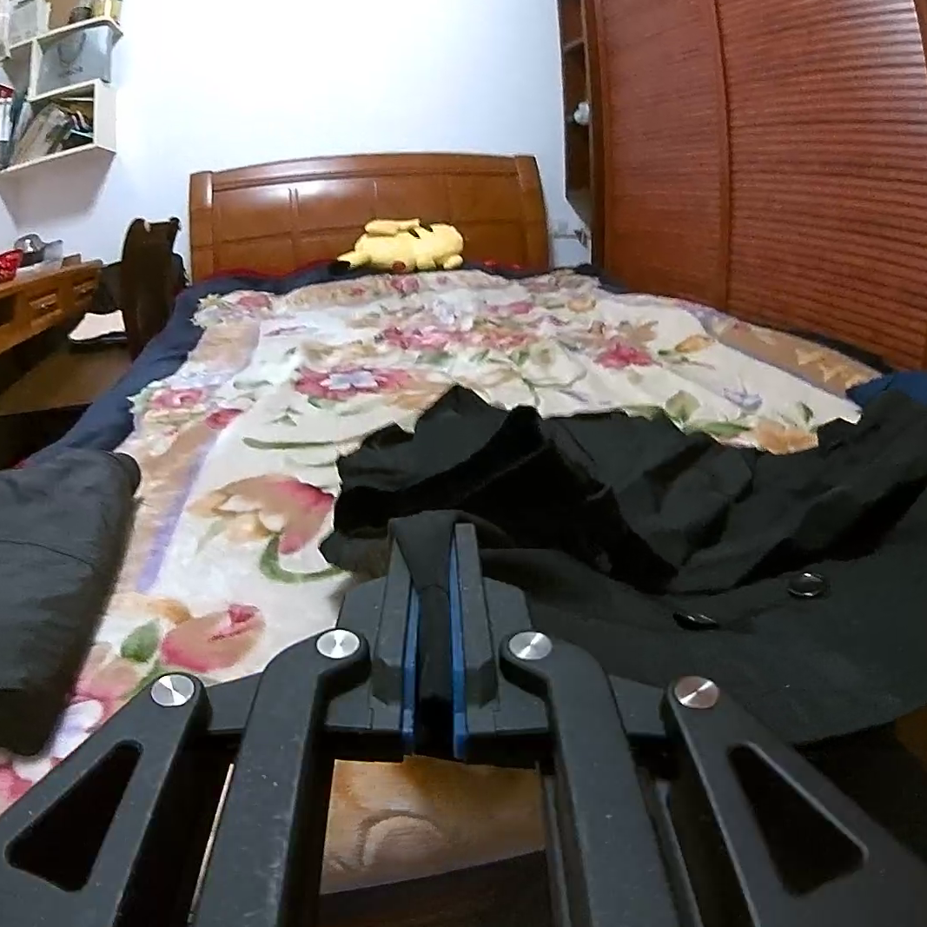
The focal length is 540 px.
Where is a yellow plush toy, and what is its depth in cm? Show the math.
Location: (393, 243)
Edge pixels: (354, 245), (463, 245)
Size in the image = 463 - 354 = 109 px
Physical size ≈ 38.8 cm
Distance from the camera = focal length * physical size / size in the image = 540 * 38.8 / 109 = 192.2 cm
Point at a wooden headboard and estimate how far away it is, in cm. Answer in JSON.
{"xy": [268, 216], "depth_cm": 187.6}
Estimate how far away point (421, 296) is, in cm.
163.1
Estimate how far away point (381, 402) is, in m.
0.805
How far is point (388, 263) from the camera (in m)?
1.824
